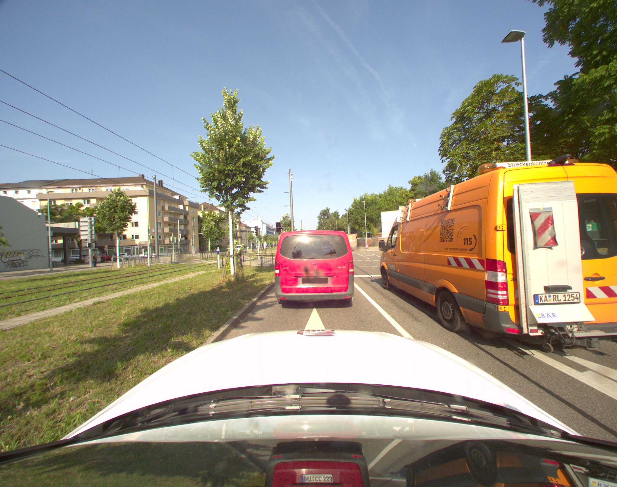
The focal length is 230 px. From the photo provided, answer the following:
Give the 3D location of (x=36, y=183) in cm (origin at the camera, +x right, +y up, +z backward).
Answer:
(-6729, 1404, -5625)

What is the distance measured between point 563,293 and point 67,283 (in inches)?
700

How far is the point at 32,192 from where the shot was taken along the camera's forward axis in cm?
5337

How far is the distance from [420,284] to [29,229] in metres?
42.8

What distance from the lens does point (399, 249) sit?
6.27 meters

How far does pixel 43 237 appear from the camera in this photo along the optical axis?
95.3ft

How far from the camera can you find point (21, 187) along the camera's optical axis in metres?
53.4

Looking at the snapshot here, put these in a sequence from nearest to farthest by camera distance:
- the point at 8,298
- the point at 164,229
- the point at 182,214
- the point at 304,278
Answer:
the point at 304,278 < the point at 8,298 < the point at 164,229 < the point at 182,214

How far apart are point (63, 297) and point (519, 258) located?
39.4ft

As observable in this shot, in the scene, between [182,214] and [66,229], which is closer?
[66,229]

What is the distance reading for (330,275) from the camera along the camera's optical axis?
16.7ft

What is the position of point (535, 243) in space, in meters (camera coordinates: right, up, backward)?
(2.77, -0.01, -2.87)

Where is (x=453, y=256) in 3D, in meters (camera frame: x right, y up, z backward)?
(2.35, -0.24, -3.85)

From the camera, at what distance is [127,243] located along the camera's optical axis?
52.1 m

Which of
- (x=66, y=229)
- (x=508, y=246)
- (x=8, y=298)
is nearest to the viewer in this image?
(x=508, y=246)

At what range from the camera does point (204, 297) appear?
21.2ft

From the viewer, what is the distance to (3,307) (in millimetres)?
6468

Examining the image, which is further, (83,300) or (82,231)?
(82,231)

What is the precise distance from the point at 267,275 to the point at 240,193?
163 inches

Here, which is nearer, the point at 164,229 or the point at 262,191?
the point at 262,191

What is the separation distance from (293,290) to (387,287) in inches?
152

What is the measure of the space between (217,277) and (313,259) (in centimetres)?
702

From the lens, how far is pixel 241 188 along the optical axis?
8.39 m
